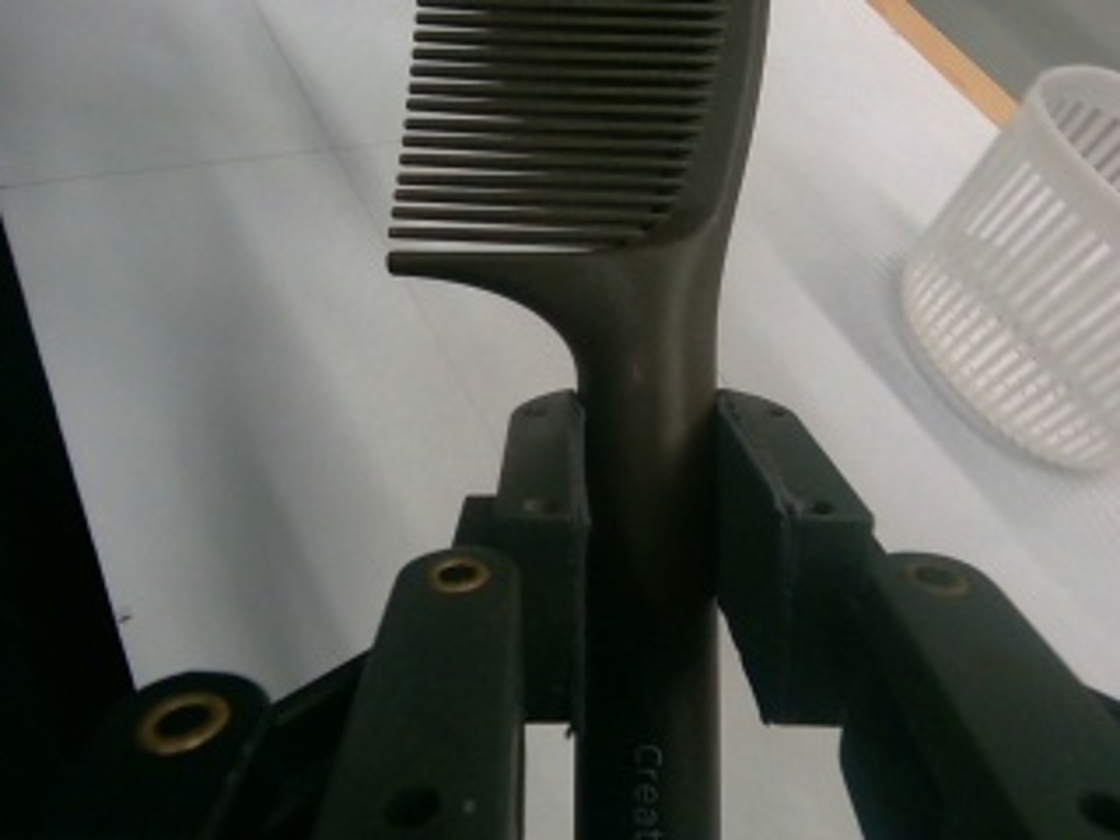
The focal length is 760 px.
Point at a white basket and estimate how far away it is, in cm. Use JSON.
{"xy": [1111, 281], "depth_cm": 24.6}
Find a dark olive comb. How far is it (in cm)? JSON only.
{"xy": [579, 103], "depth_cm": 9.0}
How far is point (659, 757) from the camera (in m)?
0.085
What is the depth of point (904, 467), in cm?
28.2
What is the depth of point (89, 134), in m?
0.257
